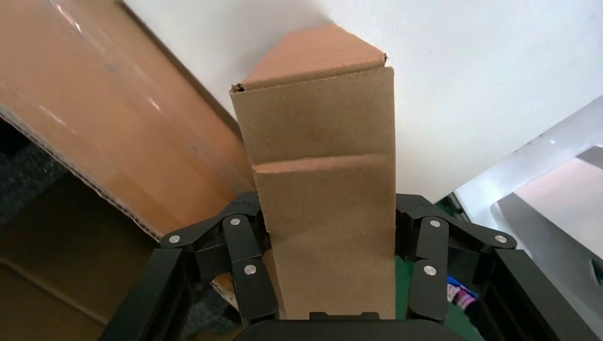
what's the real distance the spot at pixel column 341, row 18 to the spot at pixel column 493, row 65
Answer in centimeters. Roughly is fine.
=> Estimated: 10 centimeters.
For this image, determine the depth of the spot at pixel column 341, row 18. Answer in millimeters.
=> Close to 183 millimeters.
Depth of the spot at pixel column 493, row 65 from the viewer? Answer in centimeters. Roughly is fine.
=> The camera is 20 centimeters from the spot at pixel column 493, row 65.
